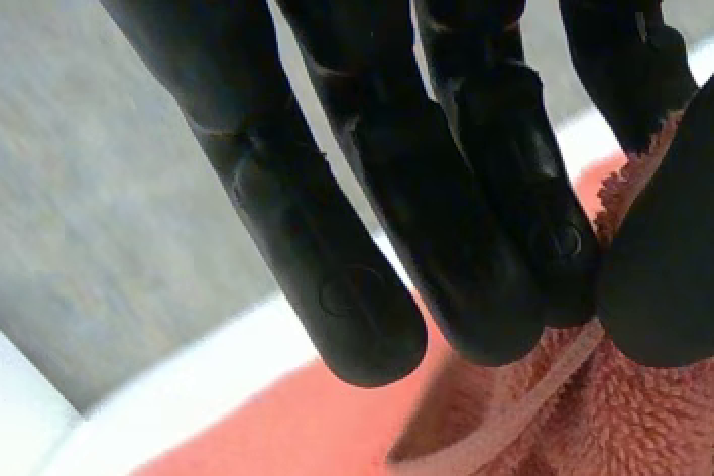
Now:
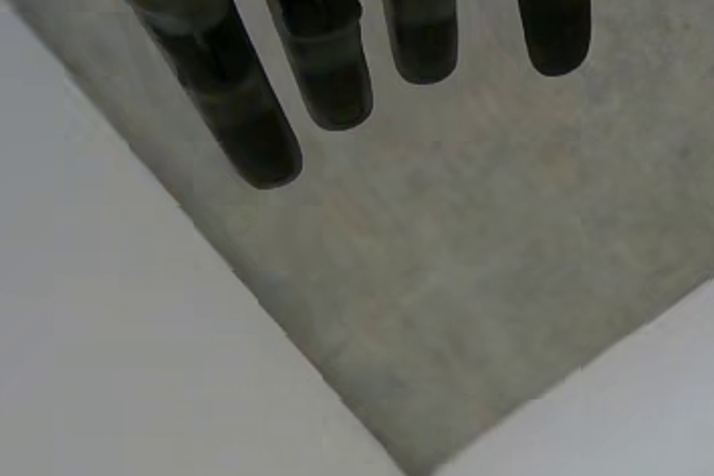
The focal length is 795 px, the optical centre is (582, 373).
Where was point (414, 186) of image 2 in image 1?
[77, 84]
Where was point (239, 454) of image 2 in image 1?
out of view
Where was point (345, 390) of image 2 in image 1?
out of view
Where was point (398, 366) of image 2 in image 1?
[59, 281]
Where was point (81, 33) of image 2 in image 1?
out of view
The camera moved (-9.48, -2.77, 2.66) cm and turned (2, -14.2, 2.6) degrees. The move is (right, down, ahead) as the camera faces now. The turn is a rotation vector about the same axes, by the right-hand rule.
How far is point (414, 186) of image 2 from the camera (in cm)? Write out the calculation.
Same point in image 1: (77, 84)
Lens distortion: too large to triangulate
Depth by eye ≈ 64.4 cm
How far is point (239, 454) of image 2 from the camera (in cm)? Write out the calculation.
Same point in image 1: out of view, so can't triangulate
Depth by eye ≈ 50.0 cm
